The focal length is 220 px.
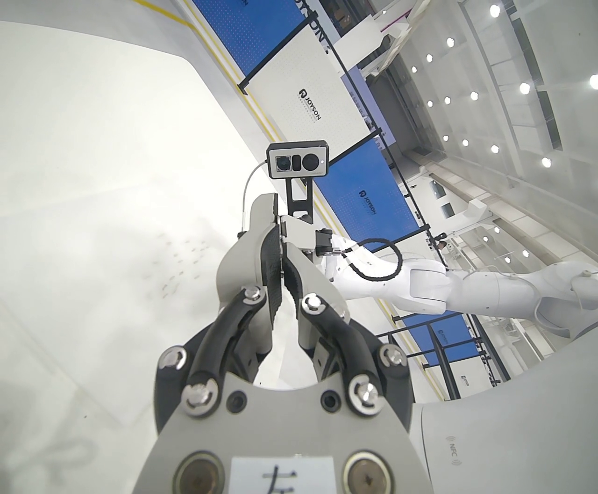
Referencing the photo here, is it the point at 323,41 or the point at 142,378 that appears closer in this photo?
the point at 142,378

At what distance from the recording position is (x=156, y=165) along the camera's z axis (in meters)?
0.324

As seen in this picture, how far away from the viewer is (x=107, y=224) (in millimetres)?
235

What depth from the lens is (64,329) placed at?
0.173m

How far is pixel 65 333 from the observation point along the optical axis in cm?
17.3

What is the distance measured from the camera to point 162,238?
28.6cm

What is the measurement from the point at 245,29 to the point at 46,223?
10.532 feet

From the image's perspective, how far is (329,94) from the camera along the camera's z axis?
2511 mm

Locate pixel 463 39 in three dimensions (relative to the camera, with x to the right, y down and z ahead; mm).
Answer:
(5149, -6148, 5953)

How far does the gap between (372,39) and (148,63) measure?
10.365 metres

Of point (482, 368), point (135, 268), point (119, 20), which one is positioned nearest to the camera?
point (135, 268)

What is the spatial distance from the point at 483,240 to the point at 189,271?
7.772 metres

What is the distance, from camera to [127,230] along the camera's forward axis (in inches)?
9.89

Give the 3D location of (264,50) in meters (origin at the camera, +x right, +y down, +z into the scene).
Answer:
(-0.294, -2.200, 2.409)

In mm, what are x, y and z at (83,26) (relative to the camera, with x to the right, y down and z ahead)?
(-1242, -1317, 1146)

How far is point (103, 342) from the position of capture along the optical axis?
19.3 cm

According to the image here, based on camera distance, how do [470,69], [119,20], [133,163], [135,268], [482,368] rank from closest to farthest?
[135,268], [133,163], [119,20], [482,368], [470,69]

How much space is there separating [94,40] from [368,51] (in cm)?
1040.5

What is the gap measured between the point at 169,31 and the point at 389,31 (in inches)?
348.46

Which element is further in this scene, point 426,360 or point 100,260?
point 426,360

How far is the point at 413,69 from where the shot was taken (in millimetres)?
7426

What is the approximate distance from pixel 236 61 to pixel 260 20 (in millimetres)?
487

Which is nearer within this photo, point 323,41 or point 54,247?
point 54,247
